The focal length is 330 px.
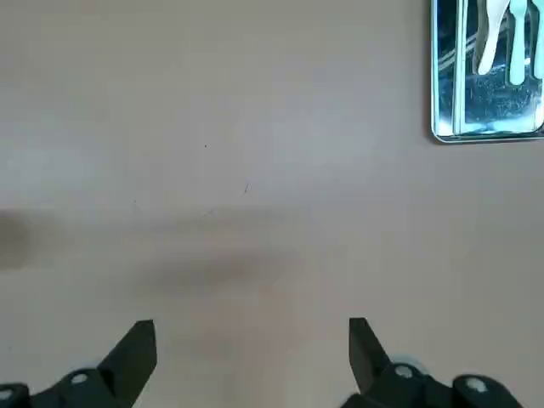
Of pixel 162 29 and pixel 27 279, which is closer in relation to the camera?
pixel 162 29

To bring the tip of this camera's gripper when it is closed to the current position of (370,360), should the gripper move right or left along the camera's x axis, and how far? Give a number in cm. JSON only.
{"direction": "right", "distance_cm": 4.0}

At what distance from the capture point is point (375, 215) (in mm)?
557

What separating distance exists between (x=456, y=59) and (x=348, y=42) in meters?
0.174

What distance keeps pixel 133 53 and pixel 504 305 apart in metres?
0.763

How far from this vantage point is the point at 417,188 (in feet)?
1.807

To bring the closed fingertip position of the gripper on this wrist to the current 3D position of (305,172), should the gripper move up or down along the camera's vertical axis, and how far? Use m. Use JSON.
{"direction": "up", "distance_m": 0.110}

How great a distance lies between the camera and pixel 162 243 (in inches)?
22.39

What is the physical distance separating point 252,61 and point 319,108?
0.438ft

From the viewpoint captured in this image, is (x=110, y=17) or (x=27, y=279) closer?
(x=110, y=17)

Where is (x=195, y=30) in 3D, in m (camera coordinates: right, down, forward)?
(-0.126, -0.286, 0.532)

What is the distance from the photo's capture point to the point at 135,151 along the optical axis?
1.817ft

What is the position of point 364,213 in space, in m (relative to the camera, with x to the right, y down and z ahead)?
(0.154, 0.014, 0.557)

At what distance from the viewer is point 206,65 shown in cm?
53.8

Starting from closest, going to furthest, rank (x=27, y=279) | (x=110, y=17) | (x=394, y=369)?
(x=394, y=369) → (x=110, y=17) → (x=27, y=279)

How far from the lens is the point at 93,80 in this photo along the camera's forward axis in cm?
54.3

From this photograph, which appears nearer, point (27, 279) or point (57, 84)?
point (57, 84)

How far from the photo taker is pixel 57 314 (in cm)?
58.5

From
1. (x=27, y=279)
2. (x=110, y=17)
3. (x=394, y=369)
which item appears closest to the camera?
(x=394, y=369)

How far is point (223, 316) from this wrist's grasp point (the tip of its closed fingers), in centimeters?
45.4

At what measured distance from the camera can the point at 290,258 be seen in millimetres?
567

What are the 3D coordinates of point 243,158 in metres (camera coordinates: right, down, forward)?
(-0.050, -0.079, 0.552)

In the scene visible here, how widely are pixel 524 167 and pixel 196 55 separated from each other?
1.882ft

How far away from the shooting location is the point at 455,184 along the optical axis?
21.61 inches

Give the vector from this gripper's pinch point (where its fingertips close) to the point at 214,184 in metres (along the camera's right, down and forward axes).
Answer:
(-0.090, -0.091, 0.401)

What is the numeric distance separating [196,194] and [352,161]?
26.7 cm

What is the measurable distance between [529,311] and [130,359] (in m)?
0.683
